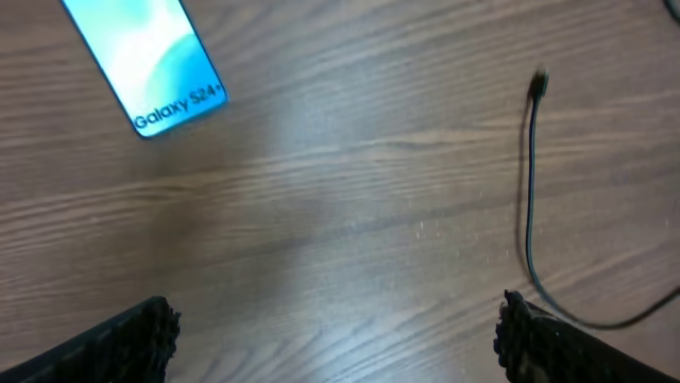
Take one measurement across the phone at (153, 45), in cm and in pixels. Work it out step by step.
True span ~ 7.4 cm
Edge pixels: (103, 73), (192, 24)
Span in pixels = sqrt((192 - 103)**2 + (73 - 24)**2) = 102 px
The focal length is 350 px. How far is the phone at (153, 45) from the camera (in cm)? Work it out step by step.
Depth = focal length * true span / span in pixels = 350 * 7.4 / 102 = 25.4 cm
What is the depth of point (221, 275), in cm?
29.3
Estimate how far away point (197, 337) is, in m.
0.296
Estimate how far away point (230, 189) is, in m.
0.286
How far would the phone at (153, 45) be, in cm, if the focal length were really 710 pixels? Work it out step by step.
Depth = focal length * true span / span in pixels = 710 * 7.4 / 102 = 51.5 cm
